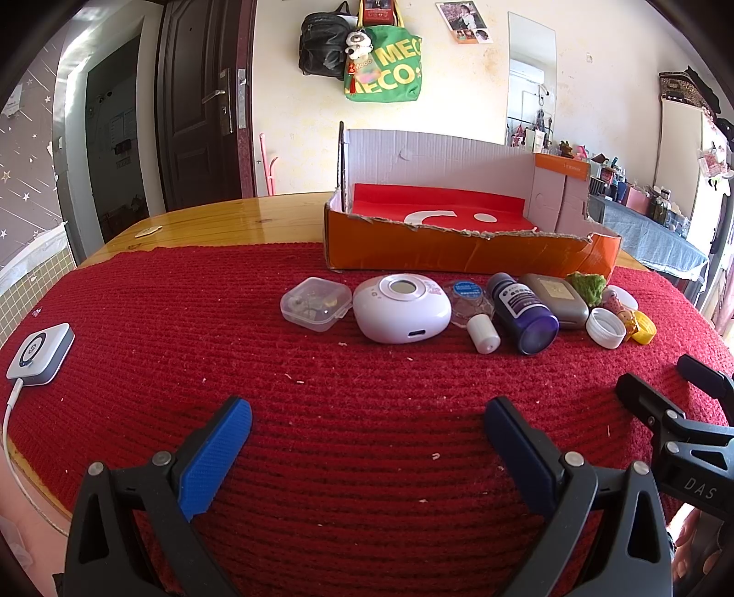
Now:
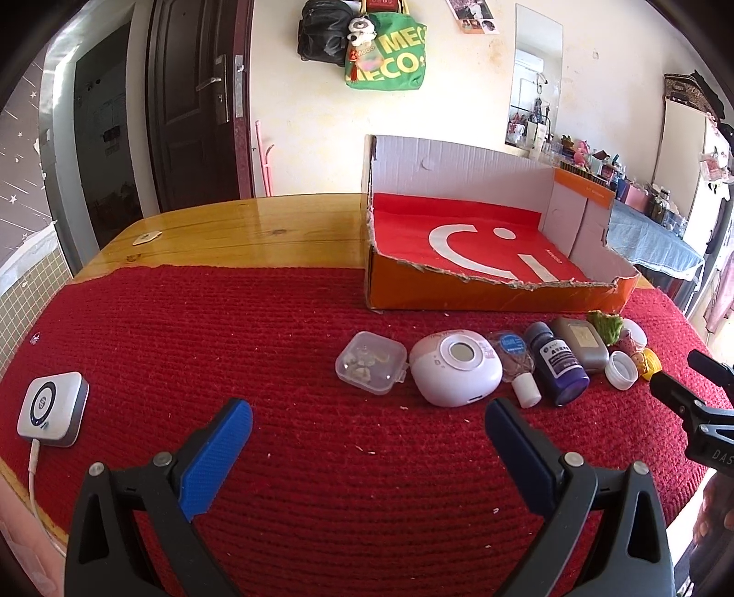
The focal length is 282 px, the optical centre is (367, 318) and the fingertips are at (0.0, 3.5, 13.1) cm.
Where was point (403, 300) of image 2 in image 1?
[359, 257]
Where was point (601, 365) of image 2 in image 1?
[579, 318]
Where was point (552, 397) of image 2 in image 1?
[514, 340]
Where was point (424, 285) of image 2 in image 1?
[377, 239]
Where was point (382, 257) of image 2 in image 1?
[334, 213]
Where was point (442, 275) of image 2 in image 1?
[391, 225]
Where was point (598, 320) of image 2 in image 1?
[576, 280]
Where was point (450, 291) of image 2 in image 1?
[404, 245]
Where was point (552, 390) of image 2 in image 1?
[513, 331]
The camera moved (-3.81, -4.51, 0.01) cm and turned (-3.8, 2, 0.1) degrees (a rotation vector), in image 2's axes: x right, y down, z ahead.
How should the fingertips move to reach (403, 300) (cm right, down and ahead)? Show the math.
Same point in image 1: (359, 257)
Lens distortion: small
Without the rotation = (359, 257) rotated by (3.8, -2, -0.1) degrees = (349, 237)
Parallax in y = 237 - 300 = -63 px
Pixels from centre = 237 - 318 = -81 px
Depth = (focal length · move down - pixels from centre · move ahead) / parallax = (282 · (-4.51) - (-81) · 0.01) / (-63) = (-1271.82 - (-0.81)) / (-63) = -1271.01 / (-63) = 20.2 cm
Right of the camera = (x - centre x) · depth / focal length = (403 - 367) · 20.2 / 282 = 2.6 cm
Down from the camera = (y - centre y) · depth / focal length = (300 - 318) · 20.2 / 282 = -1.3 cm
From the fingertips = (right, down, depth) - fingertips = (2.6, -1.3, 20.2) - (0.0, 3.5, 13.1) = (2.6, -4.8, 7.1) cm
Between the fingers? no
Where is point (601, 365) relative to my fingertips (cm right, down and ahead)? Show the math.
Same point in image 1: (579, 318)
Lens distortion: too large to triangulate
Depth by eye ≈ 15.4 cm
Right of the camera ≈ 17.4 cm
Down from the camera ≈ 3.5 cm
From the fingertips = (right, down, depth) - fingertips = (17.4, 3.5, 15.4) - (0.0, 3.5, 13.1) = (17.4, 0.0, 2.3) cm
Between the fingers? no
